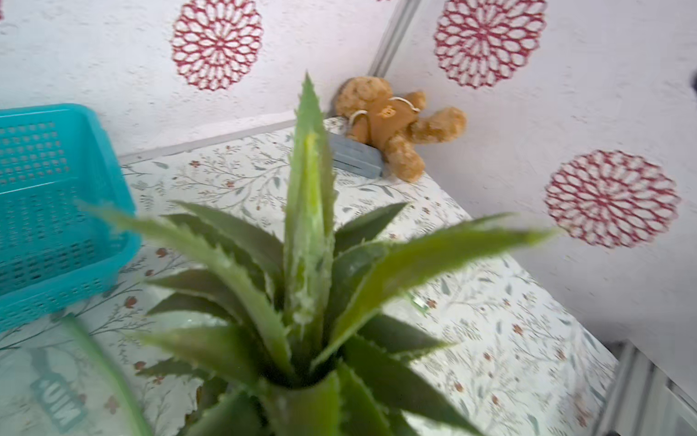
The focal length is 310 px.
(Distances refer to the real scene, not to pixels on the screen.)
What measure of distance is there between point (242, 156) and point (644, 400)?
2.618ft

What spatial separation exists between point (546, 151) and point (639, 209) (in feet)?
0.538

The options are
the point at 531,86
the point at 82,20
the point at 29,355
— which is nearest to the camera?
the point at 29,355

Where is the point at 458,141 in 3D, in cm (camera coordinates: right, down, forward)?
(25.7, -17.7, 78.6)

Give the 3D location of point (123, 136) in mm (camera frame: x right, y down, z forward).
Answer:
(-381, -129, 463)

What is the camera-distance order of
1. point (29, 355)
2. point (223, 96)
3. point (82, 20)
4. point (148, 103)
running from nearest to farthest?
point (29, 355)
point (82, 20)
point (148, 103)
point (223, 96)

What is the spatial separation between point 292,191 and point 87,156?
0.473 meters

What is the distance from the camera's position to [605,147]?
0.616 meters

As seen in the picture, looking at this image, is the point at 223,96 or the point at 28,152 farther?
the point at 223,96

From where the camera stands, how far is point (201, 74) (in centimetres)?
48.9

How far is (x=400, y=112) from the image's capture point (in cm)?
71.6

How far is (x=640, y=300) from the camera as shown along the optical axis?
2.153ft

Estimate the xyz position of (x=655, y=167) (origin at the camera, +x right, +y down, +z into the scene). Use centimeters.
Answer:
(49.4, -8.1, 58.5)

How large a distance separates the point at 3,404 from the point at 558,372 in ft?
2.438

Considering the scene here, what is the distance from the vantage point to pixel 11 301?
231 millimetres

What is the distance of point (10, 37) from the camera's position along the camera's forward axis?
28.6cm

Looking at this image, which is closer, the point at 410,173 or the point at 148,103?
the point at 148,103

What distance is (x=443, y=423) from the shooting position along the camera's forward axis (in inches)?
2.90

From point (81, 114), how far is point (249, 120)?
12.72 inches

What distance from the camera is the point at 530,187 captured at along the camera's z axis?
2.350ft

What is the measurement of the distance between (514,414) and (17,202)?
74.7 cm

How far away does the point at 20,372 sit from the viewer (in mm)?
279
